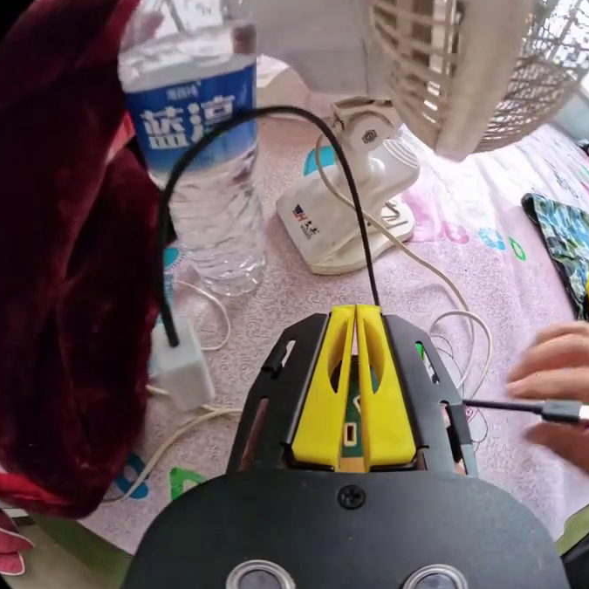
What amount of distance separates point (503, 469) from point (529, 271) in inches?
9.88

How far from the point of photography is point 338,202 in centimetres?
20.8

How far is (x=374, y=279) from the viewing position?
224 mm

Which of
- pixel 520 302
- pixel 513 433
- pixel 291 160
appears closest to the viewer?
pixel 513 433

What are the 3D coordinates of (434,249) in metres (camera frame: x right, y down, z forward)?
(0.152, -0.052, 0.238)

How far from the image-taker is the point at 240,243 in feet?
0.555

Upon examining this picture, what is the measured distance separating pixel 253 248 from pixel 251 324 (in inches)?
2.54

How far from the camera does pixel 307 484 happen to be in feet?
0.152

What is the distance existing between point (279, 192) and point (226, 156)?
184mm

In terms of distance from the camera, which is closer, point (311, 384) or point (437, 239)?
point (311, 384)

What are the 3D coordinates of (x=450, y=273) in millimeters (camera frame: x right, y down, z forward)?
(163, -25, 223)

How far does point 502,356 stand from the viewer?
17.5cm

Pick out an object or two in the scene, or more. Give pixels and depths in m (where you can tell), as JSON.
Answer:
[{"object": "camouflage shorts", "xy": [585, 243]}, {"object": "water bottle", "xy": [222, 200]}, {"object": "cable plug", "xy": [567, 412]}, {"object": "pink patterned cover", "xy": [480, 217], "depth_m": 0.267}]

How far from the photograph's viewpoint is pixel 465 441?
51 mm

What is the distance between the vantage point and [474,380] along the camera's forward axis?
16.9cm

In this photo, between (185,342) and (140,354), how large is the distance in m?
0.071

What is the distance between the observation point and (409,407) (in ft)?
0.212

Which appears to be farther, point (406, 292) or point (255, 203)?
point (406, 292)
